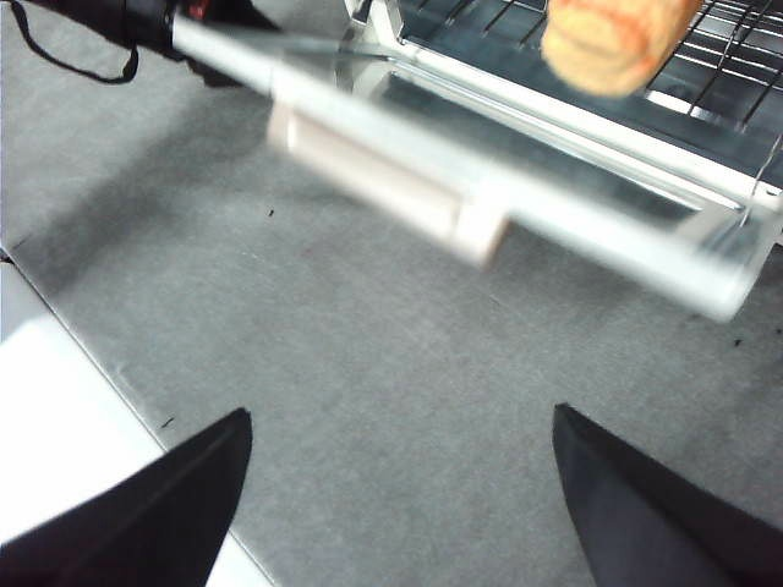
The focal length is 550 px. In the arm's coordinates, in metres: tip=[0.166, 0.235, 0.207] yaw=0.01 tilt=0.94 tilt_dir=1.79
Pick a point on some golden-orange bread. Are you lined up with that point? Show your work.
Golden-orange bread: at (604, 45)
Spot straight below the gripper: (497, 537)
Error right in the image ≈ 0.077 m
Error up in the image ≈ 0.189 m
Image right, in the arm's axes = (cos(yaw), sin(yaw)) = (cos(0.01), sin(0.01)) = (1.000, 0.010)
Image up, in the arm's axes = (-sin(yaw), cos(yaw)) = (-0.010, 1.000)
Move = error right · image right + error up · image up = 0.077 · (1.000, 0.010) + 0.189 · (-0.010, 1.000) = (0.075, 0.190) m
Target = tip + move = (0.166, 0.235) + (0.075, 0.190) = (0.241, 0.425) m
Length of the move = √(0.075² + 0.190²) = 0.204 m
Lined up (within 0.02 m)? 0.204 ≥ 0.02, so no
